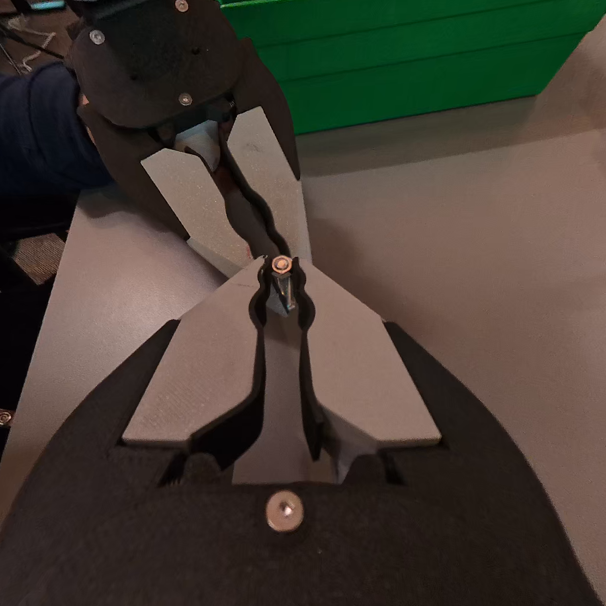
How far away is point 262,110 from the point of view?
0.504 feet

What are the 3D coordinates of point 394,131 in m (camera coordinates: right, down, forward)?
(0.079, -0.150, 0.279)

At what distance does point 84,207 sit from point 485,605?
31.4 cm

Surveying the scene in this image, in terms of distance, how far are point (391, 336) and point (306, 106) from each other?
22.9cm

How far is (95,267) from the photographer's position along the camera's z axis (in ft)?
0.74

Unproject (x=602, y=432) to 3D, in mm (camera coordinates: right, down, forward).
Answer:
(152, 65, 177)

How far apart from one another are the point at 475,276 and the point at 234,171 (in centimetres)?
16.6

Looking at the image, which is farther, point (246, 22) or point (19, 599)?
point (246, 22)

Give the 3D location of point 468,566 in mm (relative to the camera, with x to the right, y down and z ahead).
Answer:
(23, 36, 47)

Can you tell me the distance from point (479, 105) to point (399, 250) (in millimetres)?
179

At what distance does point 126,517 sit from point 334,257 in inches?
7.66

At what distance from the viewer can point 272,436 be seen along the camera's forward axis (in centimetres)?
17.6

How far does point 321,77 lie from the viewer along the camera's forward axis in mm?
228

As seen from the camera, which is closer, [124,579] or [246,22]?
[124,579]

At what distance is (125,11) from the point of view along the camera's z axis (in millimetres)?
130

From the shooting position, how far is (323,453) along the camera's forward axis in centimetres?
17.2

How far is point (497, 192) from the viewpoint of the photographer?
24.7 centimetres

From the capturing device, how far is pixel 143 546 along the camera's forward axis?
4.6 centimetres

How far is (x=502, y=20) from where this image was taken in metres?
0.22

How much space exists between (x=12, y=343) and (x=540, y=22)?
0.51 metres
